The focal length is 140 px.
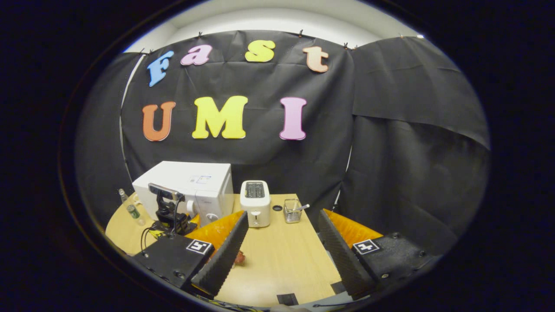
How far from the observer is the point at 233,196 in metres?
0.737

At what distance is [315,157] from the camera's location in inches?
36.68

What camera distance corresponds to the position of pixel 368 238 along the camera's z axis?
0.073 metres

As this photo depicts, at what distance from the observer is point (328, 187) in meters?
1.011

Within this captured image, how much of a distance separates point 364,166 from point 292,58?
97.4 cm

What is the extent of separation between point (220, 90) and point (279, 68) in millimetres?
428

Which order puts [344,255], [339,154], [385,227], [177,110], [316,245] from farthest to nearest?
[339,154] > [177,110] > [385,227] > [316,245] > [344,255]

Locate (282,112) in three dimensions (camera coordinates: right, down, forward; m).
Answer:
(0.016, -0.338, 0.818)

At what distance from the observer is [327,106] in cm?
83.6

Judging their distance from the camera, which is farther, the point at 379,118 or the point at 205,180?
the point at 379,118

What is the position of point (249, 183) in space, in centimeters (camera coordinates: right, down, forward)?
(-14.9, 13.2, 66.9)

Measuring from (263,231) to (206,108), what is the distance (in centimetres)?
86.5

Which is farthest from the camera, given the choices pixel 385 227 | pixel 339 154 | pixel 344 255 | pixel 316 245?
pixel 339 154

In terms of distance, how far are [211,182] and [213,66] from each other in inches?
33.89

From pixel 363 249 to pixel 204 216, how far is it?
1.676 ft

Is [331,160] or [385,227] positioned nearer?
[385,227]

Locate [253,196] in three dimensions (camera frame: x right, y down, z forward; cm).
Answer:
(-10.8, 17.3, 56.2)

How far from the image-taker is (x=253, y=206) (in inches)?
20.06

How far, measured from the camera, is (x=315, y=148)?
913mm

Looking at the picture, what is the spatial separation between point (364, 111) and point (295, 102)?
0.465 meters

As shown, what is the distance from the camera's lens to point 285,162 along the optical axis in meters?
0.916

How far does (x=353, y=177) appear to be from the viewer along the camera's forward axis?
35.19 inches

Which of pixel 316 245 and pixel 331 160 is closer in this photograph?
pixel 316 245
